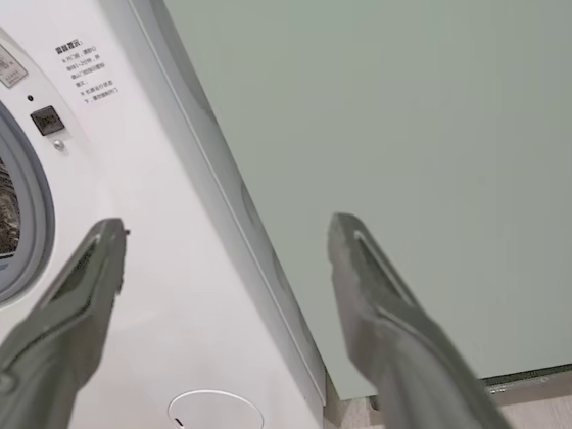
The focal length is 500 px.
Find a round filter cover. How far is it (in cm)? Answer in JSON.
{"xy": [215, 416], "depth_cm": 57.1}
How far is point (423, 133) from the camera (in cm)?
37.2
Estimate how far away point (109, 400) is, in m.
0.582
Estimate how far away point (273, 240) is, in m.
0.435
